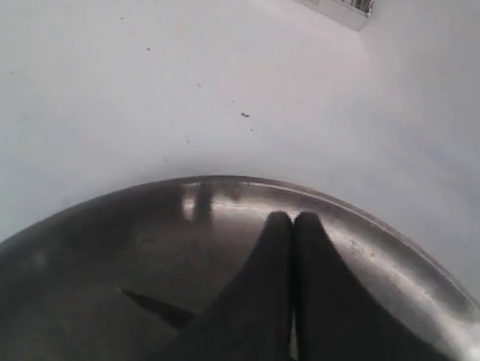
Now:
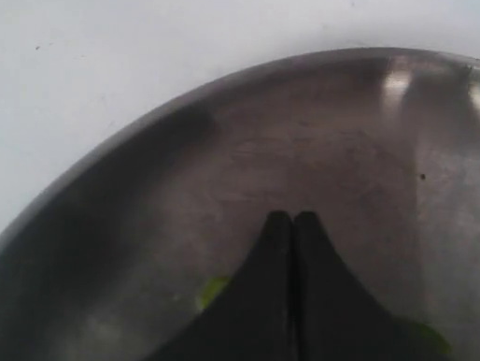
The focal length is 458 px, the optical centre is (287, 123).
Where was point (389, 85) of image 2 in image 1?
[216, 205]
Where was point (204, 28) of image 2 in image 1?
[58, 166]
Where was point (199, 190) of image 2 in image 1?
[46, 308]
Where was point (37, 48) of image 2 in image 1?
out of view
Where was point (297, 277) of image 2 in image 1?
on the gripper
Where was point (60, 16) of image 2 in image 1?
out of view
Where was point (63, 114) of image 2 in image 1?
out of view
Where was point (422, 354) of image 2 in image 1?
on the gripper
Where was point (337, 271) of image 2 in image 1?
on the gripper
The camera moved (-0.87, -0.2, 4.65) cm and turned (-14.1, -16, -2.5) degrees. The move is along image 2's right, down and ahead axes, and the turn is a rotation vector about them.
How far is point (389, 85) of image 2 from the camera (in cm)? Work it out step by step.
Same point in image 1: (216, 205)
Lens distortion: small
Without the rotation = (216, 205) rotated by (14.1, 16, 2.5) degrees = (344, 90)
Shift in x = 344 − 389 = -45 px
Pixels from centre = 344 − 287 = 57 px
Depth = (focal length × move right − pixels from centre × move ahead) / shift = (458 × (-0.87) − 57 × 4.65) / (-45) = (-398.46 − 265.05) / (-45) = -663.51 / (-45) = 14.7 cm
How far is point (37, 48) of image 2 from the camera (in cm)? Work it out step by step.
Same point in image 1: out of view, so can't triangulate
Estimated depth ≈ 13.9 cm
